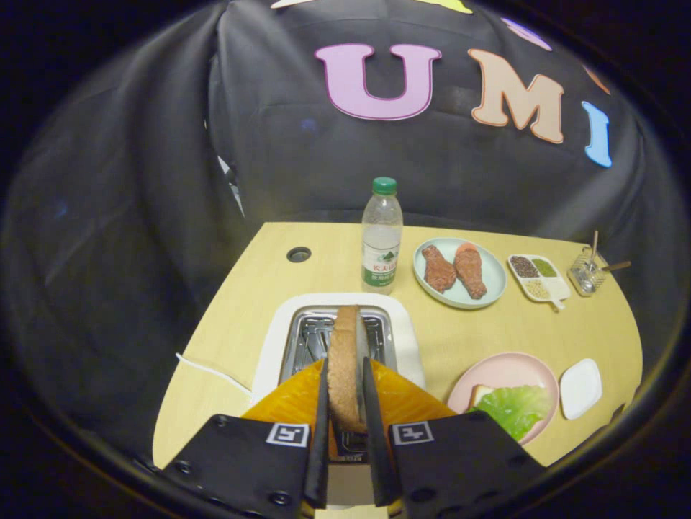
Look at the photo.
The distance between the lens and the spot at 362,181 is 688 millimetres.
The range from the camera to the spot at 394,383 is 101 millimetres.
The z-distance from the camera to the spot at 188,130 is 473 millimetres.
